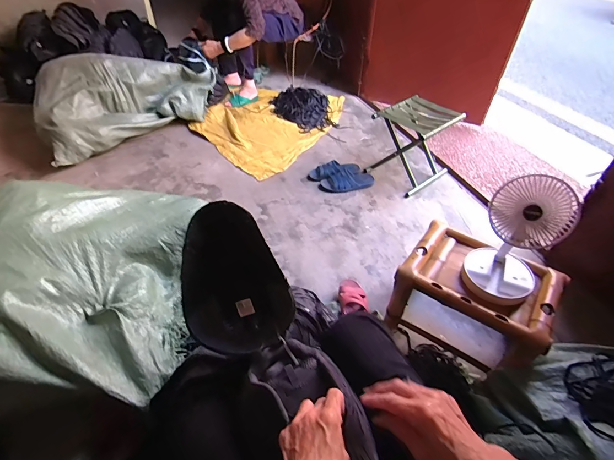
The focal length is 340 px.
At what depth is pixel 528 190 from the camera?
0.712m

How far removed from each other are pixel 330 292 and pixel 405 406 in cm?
75.8

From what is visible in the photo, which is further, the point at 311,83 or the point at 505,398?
the point at 311,83

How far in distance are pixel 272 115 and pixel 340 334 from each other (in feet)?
5.766

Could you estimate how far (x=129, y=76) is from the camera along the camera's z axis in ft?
5.715

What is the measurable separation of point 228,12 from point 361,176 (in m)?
1.386

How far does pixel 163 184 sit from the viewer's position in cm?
156.4

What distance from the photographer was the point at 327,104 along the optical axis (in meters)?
2.104

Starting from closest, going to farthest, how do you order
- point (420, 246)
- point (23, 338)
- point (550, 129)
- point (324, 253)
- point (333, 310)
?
point (23, 338), point (420, 246), point (333, 310), point (324, 253), point (550, 129)

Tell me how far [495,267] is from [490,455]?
0.612 m

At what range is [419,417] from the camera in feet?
1.186

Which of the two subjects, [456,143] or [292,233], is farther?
[456,143]

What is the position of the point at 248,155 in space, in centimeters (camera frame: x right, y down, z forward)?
(-30.1, -38.6, 175.4)

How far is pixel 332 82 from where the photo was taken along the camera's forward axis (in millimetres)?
2355

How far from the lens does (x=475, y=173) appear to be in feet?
5.533

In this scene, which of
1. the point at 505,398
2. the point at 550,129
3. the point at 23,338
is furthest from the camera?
the point at 550,129

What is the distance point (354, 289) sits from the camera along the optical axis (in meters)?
1.083

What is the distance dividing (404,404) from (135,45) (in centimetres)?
265.7

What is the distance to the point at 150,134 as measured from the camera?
6.333 feet

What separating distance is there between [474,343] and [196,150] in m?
1.536

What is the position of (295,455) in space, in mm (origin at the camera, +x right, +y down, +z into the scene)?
(-12, 244, 366)

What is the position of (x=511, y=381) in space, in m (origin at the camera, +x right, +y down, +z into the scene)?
(0.478, 0.354, 0.794)

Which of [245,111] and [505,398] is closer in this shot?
[505,398]
